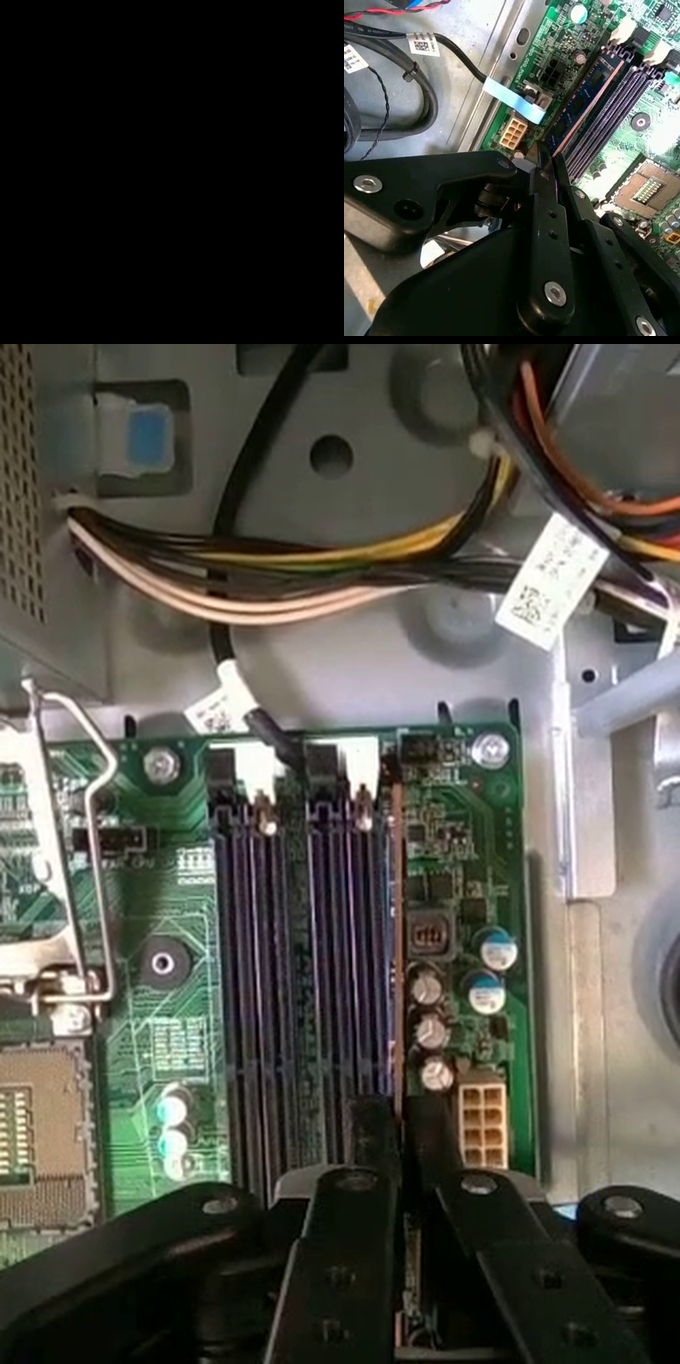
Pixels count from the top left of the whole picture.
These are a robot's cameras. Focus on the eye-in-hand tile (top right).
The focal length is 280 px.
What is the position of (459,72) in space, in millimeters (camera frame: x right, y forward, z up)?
(-32, 172, 58)

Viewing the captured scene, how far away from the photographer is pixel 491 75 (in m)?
0.17

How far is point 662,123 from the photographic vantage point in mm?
163

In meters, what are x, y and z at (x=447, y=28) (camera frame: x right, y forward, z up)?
(-0.036, 0.160, 0.080)

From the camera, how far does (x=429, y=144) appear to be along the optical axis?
199mm

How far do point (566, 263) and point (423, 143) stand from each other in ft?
0.50

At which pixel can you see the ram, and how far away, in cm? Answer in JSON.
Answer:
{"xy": [587, 98], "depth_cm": 14.6}

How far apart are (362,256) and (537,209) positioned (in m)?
0.05

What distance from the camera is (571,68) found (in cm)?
15.0

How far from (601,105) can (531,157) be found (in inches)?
2.03

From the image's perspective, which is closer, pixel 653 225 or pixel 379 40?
pixel 379 40

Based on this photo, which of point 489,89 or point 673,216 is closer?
point 489,89

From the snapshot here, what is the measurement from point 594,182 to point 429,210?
0.14m

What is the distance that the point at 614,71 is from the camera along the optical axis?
136 mm

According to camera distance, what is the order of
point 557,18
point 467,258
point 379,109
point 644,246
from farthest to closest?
1. point 379,109
2. point 557,18
3. point 644,246
4. point 467,258

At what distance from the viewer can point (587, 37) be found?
14.2cm

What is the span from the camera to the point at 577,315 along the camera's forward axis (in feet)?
0.21

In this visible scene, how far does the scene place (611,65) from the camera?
13.7cm
